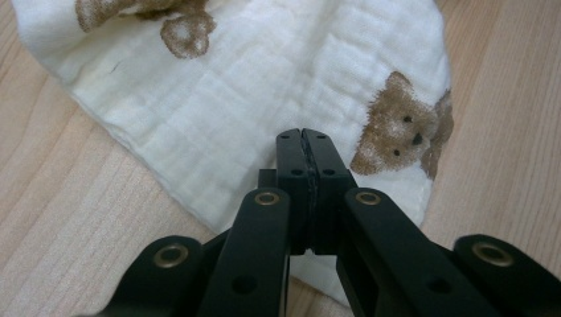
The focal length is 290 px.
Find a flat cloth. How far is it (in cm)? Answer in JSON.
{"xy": [252, 85], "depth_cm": 10.4}
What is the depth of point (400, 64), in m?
0.104
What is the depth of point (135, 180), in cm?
10.6
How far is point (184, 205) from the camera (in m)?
0.105
